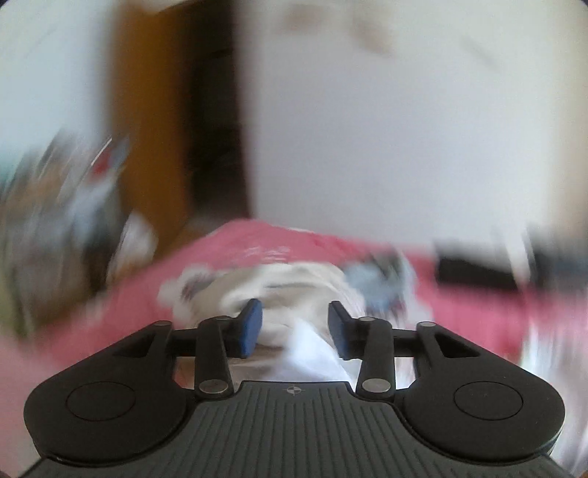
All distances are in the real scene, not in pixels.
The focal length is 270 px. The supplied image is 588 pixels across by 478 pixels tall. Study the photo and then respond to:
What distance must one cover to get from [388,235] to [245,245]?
97.9cm

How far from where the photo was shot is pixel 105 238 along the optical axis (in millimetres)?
1226

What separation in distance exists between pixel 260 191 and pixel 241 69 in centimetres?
79.9

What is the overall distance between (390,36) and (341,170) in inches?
32.18

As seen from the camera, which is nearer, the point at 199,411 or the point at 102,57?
the point at 199,411

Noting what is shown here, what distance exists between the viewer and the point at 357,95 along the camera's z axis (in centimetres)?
127.6

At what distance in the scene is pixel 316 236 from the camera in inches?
37.97

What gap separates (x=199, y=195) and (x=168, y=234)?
1.778 feet

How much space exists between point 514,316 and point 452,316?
0.201 m

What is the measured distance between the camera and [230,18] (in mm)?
1334

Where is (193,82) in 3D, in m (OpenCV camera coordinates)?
(-0.781, -1.180, 1.696)

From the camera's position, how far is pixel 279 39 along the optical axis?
4.118 ft

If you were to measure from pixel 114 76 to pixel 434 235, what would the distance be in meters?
2.017

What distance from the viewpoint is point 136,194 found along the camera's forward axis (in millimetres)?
1435

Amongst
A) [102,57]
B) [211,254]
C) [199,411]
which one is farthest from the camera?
[102,57]

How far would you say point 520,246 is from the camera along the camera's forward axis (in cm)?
126.8

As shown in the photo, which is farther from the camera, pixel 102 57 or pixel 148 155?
pixel 148 155

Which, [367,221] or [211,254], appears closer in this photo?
[211,254]

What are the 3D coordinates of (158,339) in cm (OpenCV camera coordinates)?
(-4.5, 3.2, 7.6)

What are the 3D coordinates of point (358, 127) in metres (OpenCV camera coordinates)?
(0.326, -0.600, 1.354)

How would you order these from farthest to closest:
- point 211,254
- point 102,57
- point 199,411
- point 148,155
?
point 148,155
point 102,57
point 211,254
point 199,411

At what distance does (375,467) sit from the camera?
0.119 feet

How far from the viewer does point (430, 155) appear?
128.6 cm
